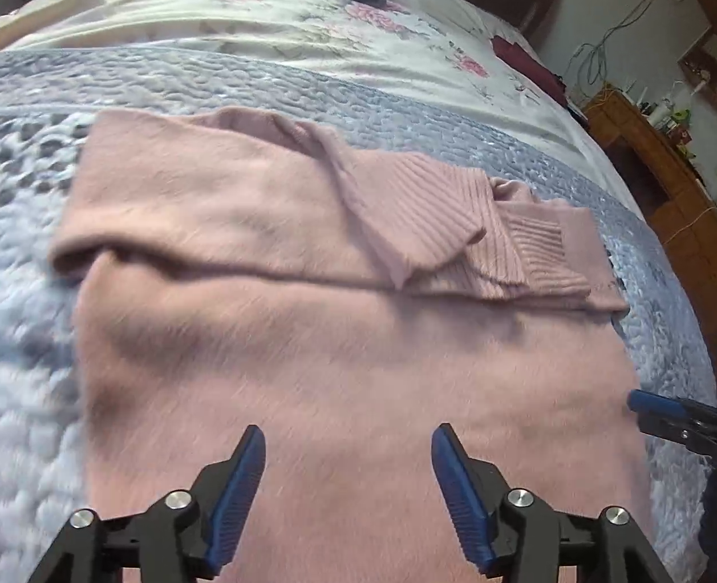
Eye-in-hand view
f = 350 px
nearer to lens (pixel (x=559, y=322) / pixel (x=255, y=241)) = Pixel (x=255, y=241)
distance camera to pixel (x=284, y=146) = 26.7 cm
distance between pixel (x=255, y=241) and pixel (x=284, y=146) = 11.7 cm
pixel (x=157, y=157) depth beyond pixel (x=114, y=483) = 9.8 cm
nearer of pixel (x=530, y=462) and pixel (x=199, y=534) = Pixel (x=199, y=534)
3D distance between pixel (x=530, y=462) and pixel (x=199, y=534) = 20.5 cm
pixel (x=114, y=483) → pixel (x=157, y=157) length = 19.7 cm
